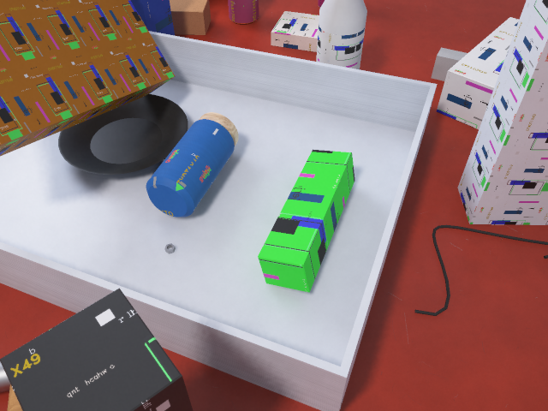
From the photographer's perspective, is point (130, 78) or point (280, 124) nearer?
point (130, 78)

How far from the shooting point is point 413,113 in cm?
65.9

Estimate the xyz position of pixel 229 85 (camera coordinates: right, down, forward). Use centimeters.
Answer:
(-6.6, -17.5, 73.5)

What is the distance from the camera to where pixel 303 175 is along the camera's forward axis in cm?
56.2

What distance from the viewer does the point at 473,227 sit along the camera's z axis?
56.9 centimetres

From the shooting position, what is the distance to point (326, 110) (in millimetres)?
705

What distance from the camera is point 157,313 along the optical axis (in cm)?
41.9

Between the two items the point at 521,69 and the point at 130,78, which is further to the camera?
the point at 130,78

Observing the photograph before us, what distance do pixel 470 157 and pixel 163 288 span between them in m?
0.36

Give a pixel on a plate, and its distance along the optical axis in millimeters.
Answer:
(125, 137), 669 millimeters

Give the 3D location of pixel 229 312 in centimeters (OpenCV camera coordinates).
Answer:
(-4.4, 10.4, 49.1)

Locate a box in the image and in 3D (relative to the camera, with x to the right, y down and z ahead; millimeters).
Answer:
[307,221], at (33, 16, 509)

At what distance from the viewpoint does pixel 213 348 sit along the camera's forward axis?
1.393 feet

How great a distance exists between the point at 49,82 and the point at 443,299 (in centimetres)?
45.1

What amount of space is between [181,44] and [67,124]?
0.24 meters

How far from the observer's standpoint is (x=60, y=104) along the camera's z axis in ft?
1.67

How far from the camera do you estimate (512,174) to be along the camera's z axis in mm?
515

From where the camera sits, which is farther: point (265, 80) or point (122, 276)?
point (265, 80)

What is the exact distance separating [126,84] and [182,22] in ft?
0.99

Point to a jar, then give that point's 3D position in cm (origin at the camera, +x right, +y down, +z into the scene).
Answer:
(193,165), at (-8.9, -4.4, 55.3)
